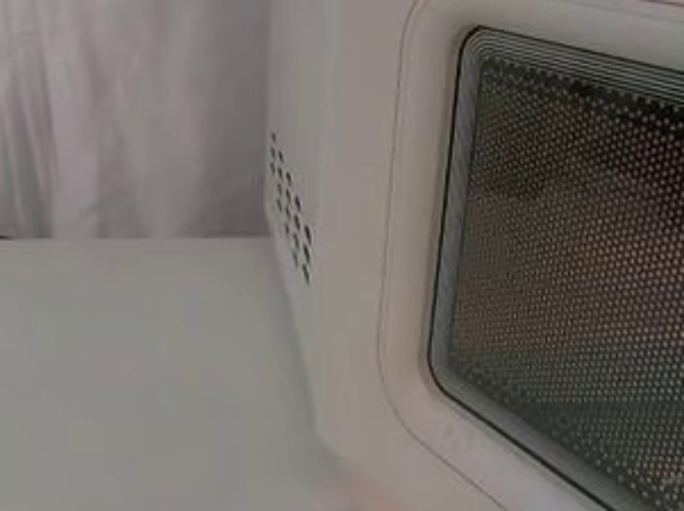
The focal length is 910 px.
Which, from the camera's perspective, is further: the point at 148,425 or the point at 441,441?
the point at 148,425

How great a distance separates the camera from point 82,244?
0.611m

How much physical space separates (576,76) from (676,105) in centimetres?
3.1

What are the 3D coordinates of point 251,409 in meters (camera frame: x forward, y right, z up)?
(0.430, -0.044, -0.074)

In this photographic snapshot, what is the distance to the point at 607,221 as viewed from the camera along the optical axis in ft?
0.823

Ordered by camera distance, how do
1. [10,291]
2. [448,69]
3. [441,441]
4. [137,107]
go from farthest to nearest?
[137,107] > [10,291] > [441,441] > [448,69]

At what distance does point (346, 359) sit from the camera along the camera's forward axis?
0.360 metres

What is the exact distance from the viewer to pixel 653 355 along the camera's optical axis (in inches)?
9.74

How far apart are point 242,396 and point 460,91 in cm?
21.6

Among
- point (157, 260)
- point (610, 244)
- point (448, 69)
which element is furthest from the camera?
point (157, 260)

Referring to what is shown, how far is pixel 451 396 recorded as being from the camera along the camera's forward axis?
317mm

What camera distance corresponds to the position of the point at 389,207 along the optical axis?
1.072 feet

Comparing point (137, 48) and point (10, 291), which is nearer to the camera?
point (10, 291)

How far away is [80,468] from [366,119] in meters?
0.194

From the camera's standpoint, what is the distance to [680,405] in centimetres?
24.4

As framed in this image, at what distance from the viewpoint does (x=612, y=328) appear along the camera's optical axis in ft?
0.843

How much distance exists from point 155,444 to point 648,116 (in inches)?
10.27

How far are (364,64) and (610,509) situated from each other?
0.164 meters

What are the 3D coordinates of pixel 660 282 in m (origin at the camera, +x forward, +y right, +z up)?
(0.242, 0.083, -0.007)

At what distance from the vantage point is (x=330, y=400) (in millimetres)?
372

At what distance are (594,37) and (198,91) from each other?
0.454 metres

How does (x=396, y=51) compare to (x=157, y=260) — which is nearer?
(x=396, y=51)

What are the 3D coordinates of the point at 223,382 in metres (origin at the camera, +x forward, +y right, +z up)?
(0.453, -0.060, -0.064)
